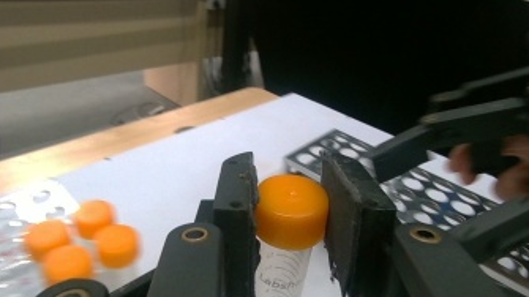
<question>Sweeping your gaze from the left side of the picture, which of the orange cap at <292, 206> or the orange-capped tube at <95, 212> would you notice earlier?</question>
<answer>the orange-capped tube</answer>
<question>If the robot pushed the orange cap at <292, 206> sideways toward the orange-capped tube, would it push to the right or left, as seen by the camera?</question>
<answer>left</answer>
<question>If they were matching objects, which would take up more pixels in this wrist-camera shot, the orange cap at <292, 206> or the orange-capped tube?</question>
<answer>the orange cap</answer>
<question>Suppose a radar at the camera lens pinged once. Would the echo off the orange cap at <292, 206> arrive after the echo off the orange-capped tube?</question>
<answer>no</answer>
